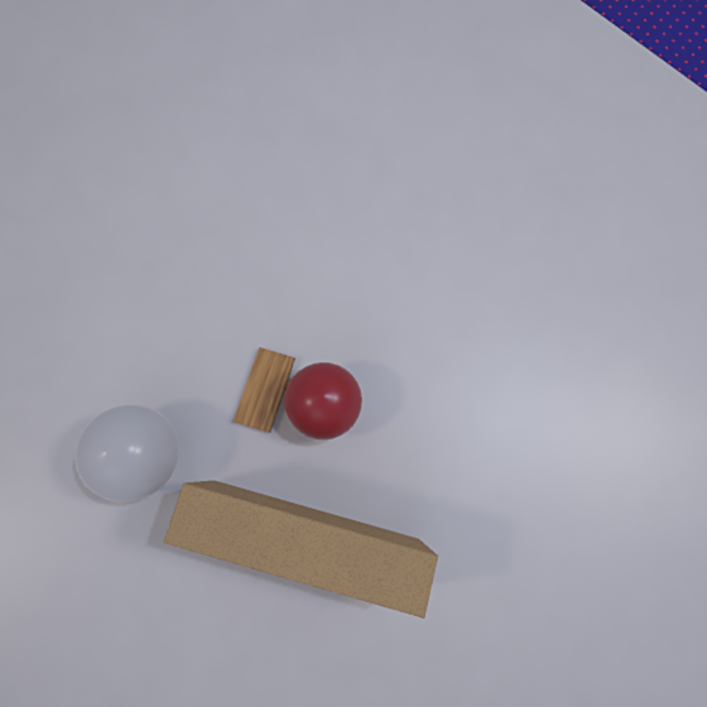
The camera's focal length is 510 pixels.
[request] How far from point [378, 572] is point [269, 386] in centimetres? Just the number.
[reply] 16.2
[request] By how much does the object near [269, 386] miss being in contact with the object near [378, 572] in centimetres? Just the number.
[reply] 4.5
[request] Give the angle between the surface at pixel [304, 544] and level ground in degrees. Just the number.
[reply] 0
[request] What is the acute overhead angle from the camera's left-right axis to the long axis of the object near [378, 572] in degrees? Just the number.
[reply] 15
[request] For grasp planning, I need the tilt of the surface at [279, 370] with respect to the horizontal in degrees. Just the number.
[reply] 0
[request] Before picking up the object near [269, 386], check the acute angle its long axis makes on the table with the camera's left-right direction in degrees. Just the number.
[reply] 73
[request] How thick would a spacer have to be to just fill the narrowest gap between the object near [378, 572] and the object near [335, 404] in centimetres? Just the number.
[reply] 4.9
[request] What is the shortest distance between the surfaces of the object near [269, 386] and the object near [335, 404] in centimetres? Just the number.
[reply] 1.2
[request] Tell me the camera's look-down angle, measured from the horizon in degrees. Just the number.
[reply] 77
